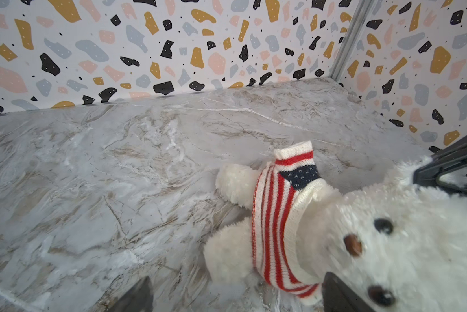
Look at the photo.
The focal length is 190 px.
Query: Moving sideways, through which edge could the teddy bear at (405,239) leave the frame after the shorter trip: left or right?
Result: right
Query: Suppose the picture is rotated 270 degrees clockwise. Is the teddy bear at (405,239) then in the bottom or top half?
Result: top
